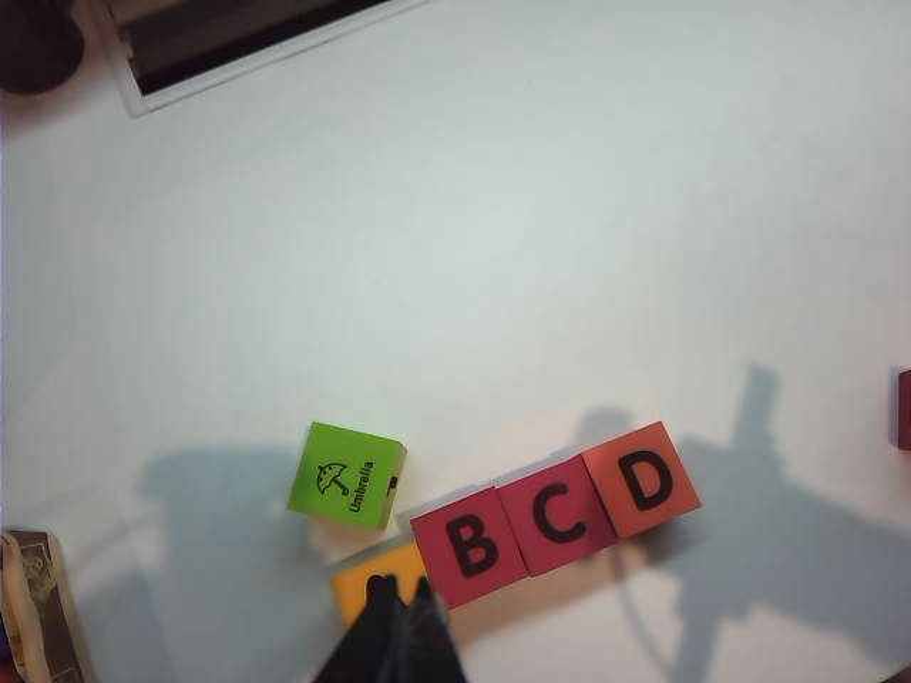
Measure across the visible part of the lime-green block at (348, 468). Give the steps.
Real span ≈ 4.9 cm
Edges: (337, 518), (357, 431)
Span in pixels = sqrt((357 - 337)^2 + (518 - 431)^2) = 89 px
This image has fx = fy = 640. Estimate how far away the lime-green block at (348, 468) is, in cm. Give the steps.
Distance from the camera = focal length * real span / span in pixels = 640 * 4.9 / 89 = 35.2 cm
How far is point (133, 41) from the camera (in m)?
0.50
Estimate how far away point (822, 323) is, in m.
0.44
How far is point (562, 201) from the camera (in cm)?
46.1
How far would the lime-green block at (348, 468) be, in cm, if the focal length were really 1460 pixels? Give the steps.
Distance from the camera = focal length * real span / span in pixels = 1460 * 4.9 / 89 = 80.4 cm
